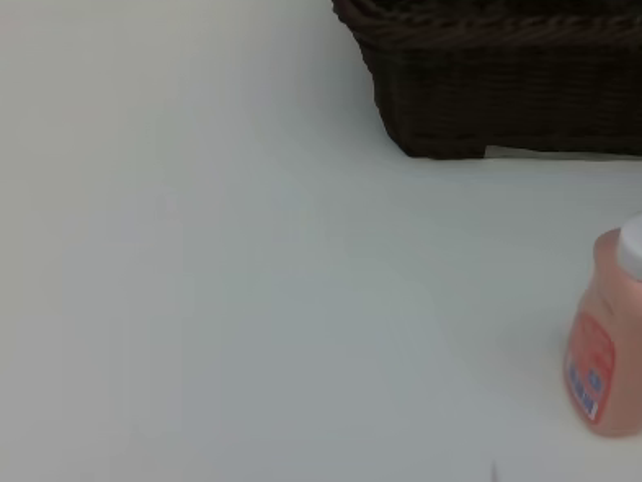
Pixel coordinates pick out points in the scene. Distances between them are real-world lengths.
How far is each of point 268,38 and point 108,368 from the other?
26.3 cm

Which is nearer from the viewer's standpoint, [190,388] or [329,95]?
[190,388]

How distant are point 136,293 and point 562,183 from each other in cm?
23.6

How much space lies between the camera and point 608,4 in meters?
0.664

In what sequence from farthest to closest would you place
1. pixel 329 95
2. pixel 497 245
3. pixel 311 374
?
1. pixel 329 95
2. pixel 497 245
3. pixel 311 374

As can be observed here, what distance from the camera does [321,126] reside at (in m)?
0.580

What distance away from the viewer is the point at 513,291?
49.1 cm

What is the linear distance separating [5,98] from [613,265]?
0.381 metres

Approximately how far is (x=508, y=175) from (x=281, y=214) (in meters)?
0.128

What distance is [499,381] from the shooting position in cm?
45.4

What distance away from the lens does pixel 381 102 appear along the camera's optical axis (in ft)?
1.797

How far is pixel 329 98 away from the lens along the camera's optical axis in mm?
597

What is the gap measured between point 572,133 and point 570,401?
0.164 metres

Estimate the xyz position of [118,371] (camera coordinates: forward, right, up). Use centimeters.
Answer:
(46.4, -9.3, -6.1)

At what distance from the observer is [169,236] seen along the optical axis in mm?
523

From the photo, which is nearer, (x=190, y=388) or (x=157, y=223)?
(x=190, y=388)

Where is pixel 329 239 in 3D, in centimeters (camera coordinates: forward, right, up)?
(51.8, 0.4, 0.1)

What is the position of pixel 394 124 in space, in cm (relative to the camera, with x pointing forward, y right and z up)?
(55.1, 4.1, 6.4)

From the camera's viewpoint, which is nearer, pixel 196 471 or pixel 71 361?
pixel 196 471

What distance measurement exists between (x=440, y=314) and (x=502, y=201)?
0.287ft

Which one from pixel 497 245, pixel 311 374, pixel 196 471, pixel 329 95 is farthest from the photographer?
pixel 329 95

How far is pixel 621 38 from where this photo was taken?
18.34 inches

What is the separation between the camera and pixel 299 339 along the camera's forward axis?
47.4 centimetres
